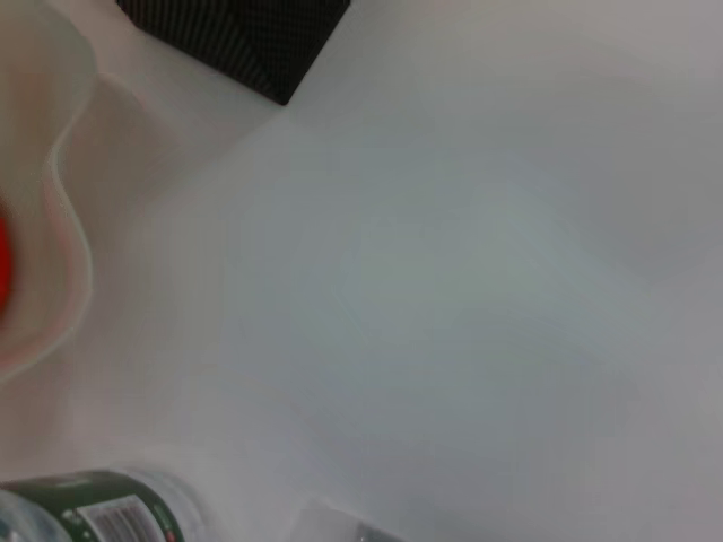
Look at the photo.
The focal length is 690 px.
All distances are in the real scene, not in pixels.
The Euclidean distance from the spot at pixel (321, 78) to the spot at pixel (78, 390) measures 135 millimetres.
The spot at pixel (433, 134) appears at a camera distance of 234 millimetres.
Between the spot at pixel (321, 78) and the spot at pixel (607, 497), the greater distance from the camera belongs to the spot at pixel (321, 78).
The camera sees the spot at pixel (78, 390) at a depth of 231 millimetres.
